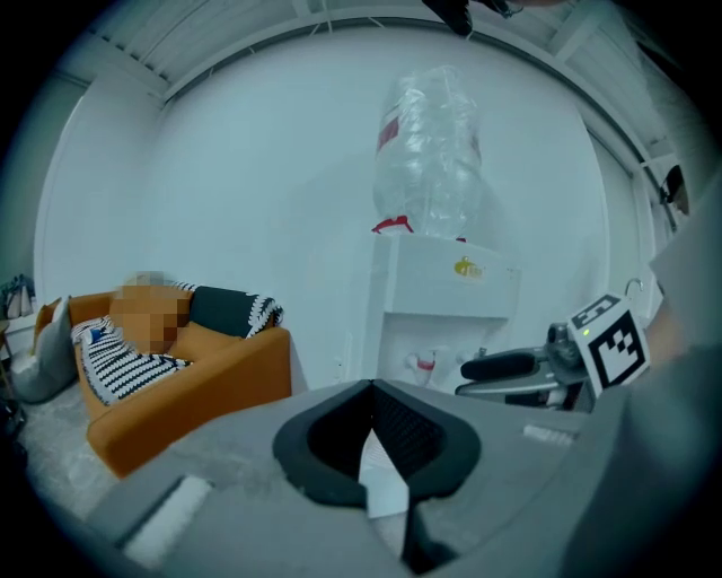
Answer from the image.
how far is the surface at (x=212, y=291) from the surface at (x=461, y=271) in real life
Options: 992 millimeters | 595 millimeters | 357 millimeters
992 millimeters
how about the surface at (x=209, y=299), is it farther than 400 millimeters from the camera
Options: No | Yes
Yes
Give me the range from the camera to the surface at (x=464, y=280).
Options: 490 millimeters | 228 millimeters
228 millimeters
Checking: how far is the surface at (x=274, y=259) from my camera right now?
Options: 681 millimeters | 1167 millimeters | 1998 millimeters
681 millimeters
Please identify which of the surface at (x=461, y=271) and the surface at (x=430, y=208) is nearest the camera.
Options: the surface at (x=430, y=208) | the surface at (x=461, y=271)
the surface at (x=461, y=271)
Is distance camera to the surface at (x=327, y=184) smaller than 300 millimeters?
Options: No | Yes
No
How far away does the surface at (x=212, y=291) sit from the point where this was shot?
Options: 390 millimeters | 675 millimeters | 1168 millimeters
675 millimeters
